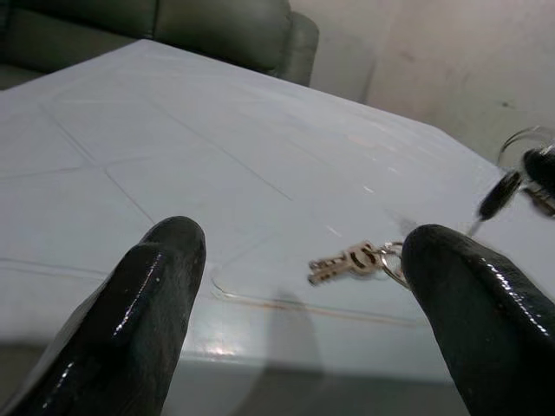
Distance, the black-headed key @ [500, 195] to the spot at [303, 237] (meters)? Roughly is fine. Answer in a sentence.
From the black-headed key @ [500, 195] to the spot at [303, 237] it is 0.14 m.
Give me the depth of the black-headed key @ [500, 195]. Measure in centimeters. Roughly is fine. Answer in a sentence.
The black-headed key @ [500, 195] sits 24 cm from the camera.
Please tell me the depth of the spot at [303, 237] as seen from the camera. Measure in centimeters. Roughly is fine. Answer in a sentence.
Relative to the camera, the spot at [303, 237] sits at a depth of 23 cm.
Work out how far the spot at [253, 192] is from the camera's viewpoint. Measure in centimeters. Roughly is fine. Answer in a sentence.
The camera is separated from the spot at [253, 192] by 26 cm.
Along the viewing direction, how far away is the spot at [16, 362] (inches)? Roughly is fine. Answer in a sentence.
The spot at [16, 362] sits 5 in from the camera.
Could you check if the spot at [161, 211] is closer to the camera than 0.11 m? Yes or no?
No
